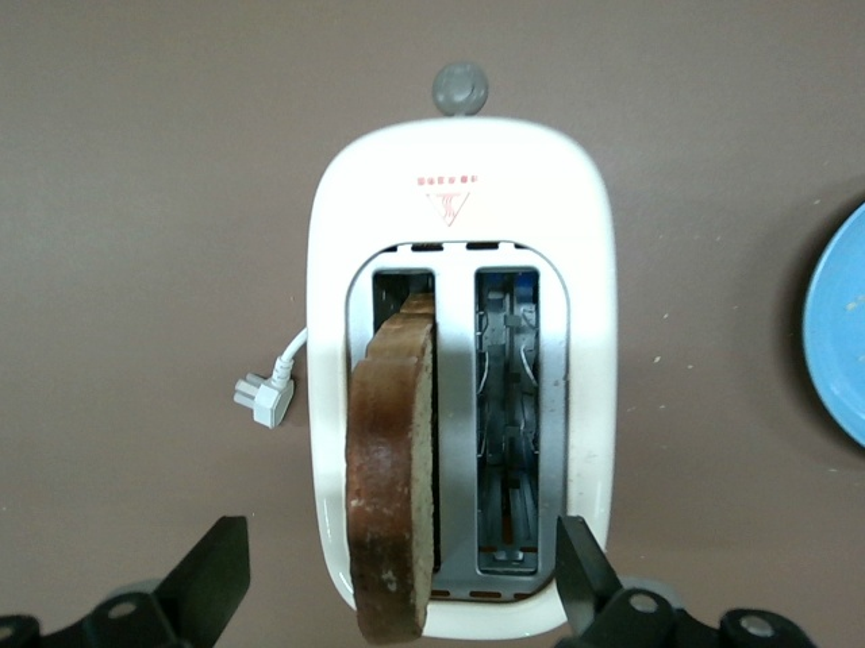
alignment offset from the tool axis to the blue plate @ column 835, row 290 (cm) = 26 to the right, 7 up
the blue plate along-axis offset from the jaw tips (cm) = 17
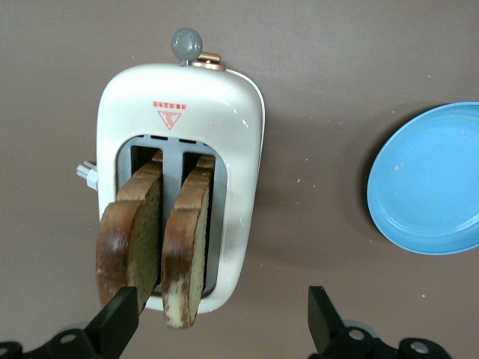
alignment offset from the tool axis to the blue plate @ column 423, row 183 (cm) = 24 to the right, 4 up
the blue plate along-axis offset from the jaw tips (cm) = 21
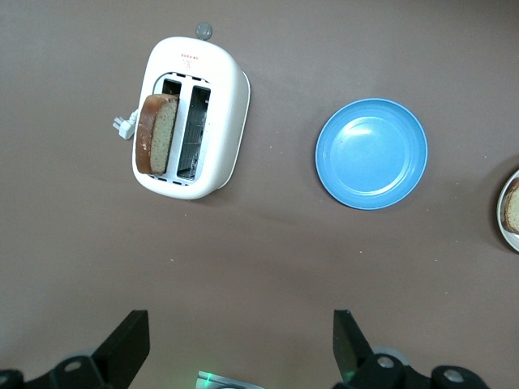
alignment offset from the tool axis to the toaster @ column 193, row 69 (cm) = 8 to the left, 21 up
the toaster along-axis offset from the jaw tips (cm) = 27
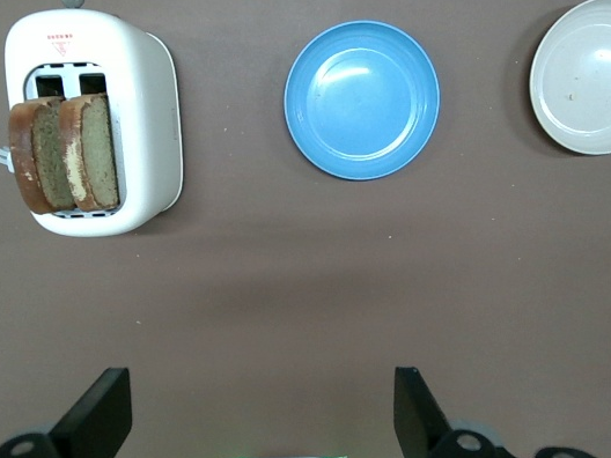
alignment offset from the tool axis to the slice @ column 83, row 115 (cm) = 17 to the left, 12 up
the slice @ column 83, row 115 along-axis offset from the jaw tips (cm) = 23
